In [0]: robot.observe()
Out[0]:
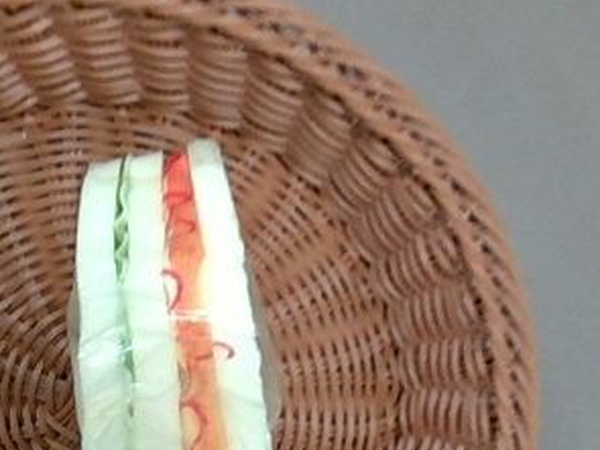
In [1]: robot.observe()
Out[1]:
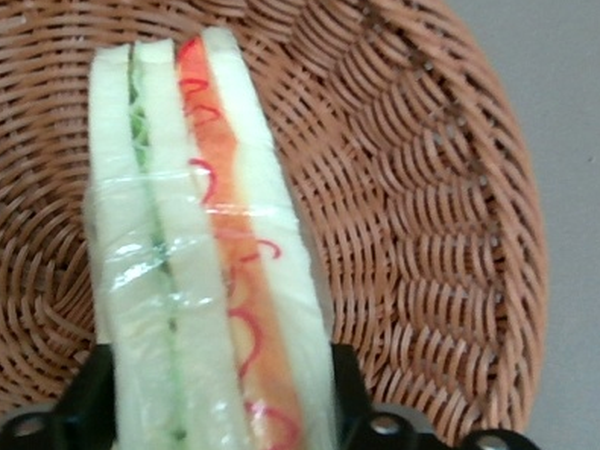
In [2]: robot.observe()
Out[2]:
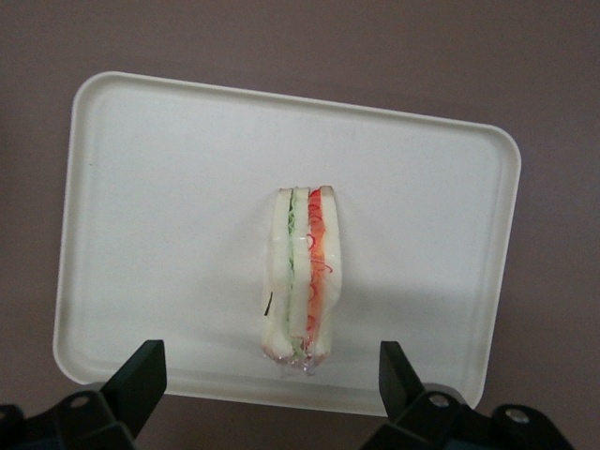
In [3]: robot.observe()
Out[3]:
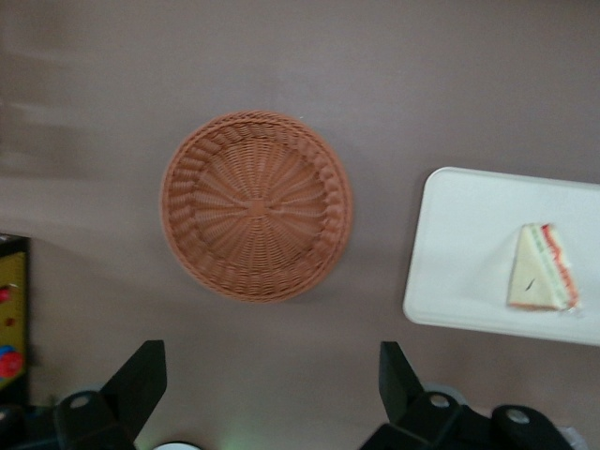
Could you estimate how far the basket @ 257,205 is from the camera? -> It's about 59.2 centimeters away.
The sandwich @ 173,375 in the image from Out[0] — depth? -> Around 20.1 centimeters.
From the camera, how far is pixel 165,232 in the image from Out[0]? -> About 22.6 centimeters.
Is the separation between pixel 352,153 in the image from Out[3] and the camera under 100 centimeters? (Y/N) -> Y
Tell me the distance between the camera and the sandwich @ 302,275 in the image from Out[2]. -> About 25.3 centimeters from the camera.
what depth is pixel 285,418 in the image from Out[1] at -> It's 13.8 centimeters away.
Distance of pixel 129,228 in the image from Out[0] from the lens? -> Estimated at 22.7 centimeters.
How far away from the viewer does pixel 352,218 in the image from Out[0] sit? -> Estimated at 29.9 centimeters.
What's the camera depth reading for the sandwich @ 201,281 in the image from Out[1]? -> 14.5 centimeters from the camera.
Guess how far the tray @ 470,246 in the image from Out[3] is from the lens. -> The depth is 60.3 centimeters.
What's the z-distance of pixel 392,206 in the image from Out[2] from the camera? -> Somewhere near 32.0 centimeters.
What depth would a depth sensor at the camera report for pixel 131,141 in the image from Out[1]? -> It's 15.9 centimeters away.
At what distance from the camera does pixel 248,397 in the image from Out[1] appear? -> Roughly 13.8 centimeters.
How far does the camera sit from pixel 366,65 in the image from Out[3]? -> That's 56.1 centimeters.
